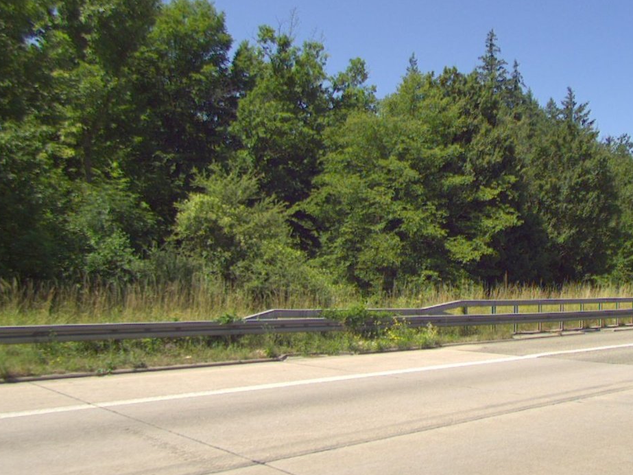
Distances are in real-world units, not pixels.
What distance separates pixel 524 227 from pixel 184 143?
21979 millimetres

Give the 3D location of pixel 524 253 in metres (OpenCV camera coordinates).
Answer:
(10.31, 0.76, 33.10)

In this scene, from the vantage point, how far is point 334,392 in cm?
993

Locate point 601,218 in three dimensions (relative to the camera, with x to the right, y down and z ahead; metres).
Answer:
(16.07, -1.03, 37.51)

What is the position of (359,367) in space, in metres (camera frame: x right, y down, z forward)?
(0.86, 2.48, 13.35)

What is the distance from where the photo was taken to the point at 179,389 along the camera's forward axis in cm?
1054

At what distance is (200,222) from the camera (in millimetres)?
20990

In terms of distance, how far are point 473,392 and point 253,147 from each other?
2804 centimetres

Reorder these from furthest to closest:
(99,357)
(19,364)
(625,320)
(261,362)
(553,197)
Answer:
(553,197) > (625,320) > (261,362) > (99,357) > (19,364)

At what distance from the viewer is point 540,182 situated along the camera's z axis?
124 feet

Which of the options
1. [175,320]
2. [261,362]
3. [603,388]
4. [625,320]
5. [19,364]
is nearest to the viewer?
[603,388]

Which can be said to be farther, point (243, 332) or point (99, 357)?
point (243, 332)

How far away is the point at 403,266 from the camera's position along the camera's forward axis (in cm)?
2955

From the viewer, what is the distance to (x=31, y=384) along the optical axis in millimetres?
11366

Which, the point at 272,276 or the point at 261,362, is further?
the point at 272,276

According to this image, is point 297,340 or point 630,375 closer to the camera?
point 630,375

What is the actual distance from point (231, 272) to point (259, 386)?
9447 mm

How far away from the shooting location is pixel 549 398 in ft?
29.9

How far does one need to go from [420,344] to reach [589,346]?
4.78m

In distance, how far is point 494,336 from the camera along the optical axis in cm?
1950

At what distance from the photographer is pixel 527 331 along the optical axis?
22433mm

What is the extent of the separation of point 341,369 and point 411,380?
2135 mm

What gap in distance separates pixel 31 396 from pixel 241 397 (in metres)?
3.05
